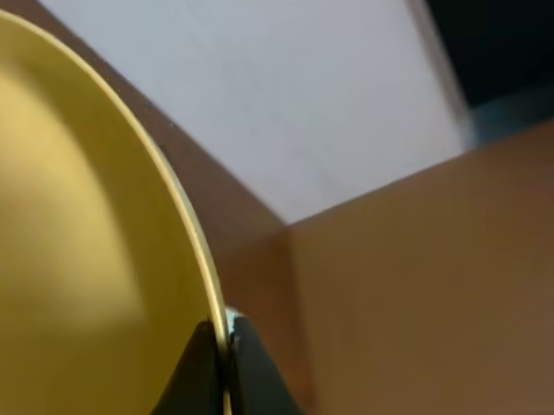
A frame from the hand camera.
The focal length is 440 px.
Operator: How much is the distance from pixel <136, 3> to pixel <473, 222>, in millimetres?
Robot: 607 mm
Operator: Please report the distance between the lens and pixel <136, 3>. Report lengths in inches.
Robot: 19.8 in
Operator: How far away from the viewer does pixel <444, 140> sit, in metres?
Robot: 0.807 m
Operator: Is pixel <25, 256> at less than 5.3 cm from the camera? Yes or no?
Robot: no
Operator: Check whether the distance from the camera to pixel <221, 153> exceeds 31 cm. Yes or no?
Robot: yes
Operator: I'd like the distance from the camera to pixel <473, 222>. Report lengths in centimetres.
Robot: 76.2 cm
